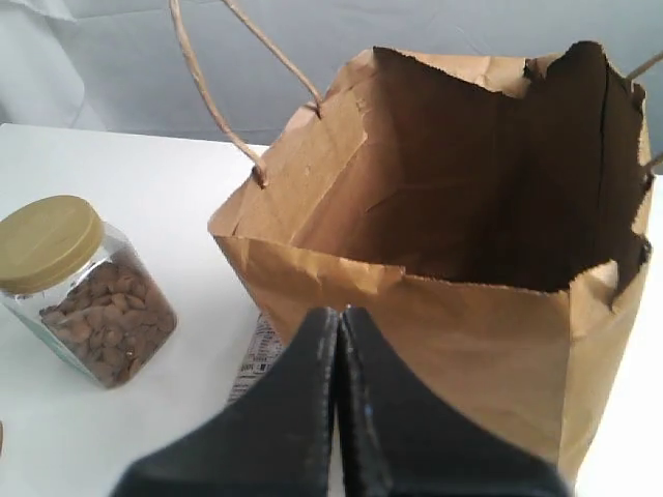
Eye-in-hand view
Let me know the depth of the spot at x=25, y=23. (Unit: m)

Approximately 0.896 m.

Out of the spot at x=496, y=158 and the spot at x=373, y=44, which is closer in?

The spot at x=496, y=158.

How far off is the spot at x=497, y=450 from whoever took this picture? (Unit: m)

Approximately 0.061 m.

Is the distance from the camera to the spot at x=330, y=228 greater than the distance to the spot at x=553, y=17?

No.

Does the spot at x=284, y=443 lie beyond 0.03 m of the camera?

Yes.

How much is the distance from the spot at x=284, y=443 to the spot at x=25, y=23? (Unit: m)

Approximately 1.057 m.

What is the true 3D distance from the spot at x=496, y=158 to the spot at x=330, y=228? (Unit: m)

Approximately 0.141 m.

